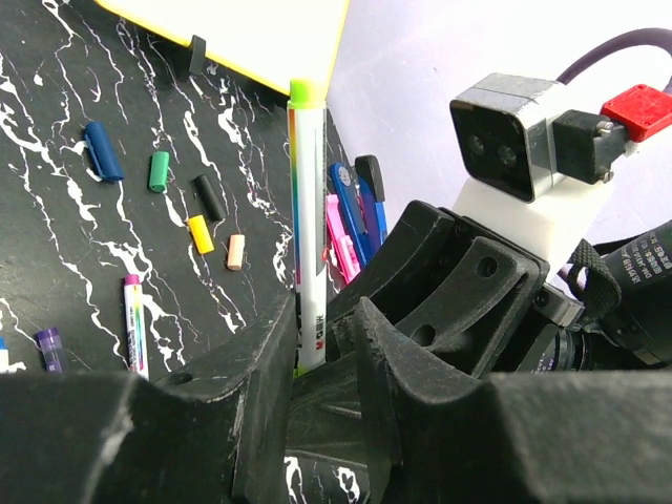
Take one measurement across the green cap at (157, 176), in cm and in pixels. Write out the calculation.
True size ≈ 3.3 cm
Edges: (156, 191), (161, 151)
Apparent size = √((161 − 156)² + (191 − 151)²) = 40 px
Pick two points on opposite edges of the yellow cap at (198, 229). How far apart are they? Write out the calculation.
True size ≈ 3.1 cm
Edges: (194, 216), (207, 252)
Apparent size = √((207 − 194)² + (252 − 216)²) = 38 px
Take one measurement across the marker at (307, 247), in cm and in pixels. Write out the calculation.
True size ≈ 9.7 cm
Edges: (306, 80), (308, 370)
Apparent size = √((308 − 306)² + (370 − 80)²) = 290 px
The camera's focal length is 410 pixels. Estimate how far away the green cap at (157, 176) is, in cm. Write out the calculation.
Depth = focal length × true size / apparent size = 410 × 3.3 / 40 = 33.8 cm
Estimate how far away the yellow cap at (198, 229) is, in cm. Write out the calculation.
Depth = focal length × true size / apparent size = 410 × 3.1 / 38 = 33.4 cm
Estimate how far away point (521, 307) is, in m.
0.15
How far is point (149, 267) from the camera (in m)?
0.30
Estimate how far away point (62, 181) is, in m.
0.26
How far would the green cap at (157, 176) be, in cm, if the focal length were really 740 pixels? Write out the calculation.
Depth = focal length × true size / apparent size = 740 × 3.3 / 40 = 61.0 cm
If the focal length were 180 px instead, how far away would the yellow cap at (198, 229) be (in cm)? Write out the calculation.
Depth = focal length × true size / apparent size = 180 × 3.1 / 38 = 14.7 cm
